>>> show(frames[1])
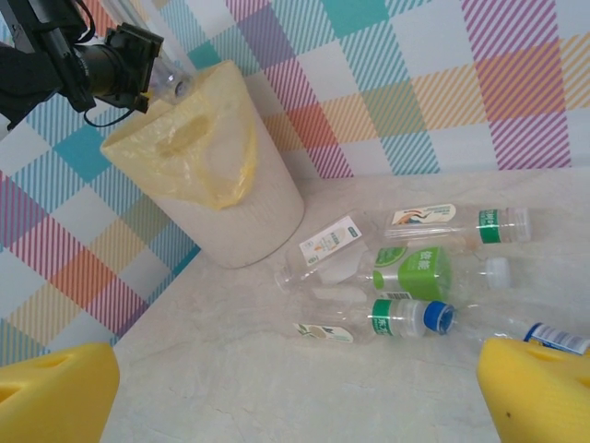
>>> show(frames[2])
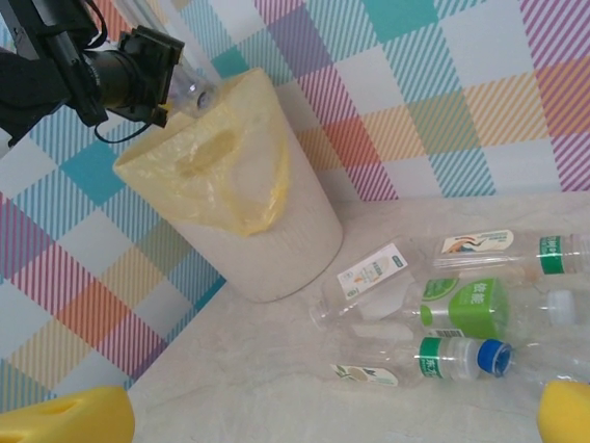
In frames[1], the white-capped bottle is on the right.
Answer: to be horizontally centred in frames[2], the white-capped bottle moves left.
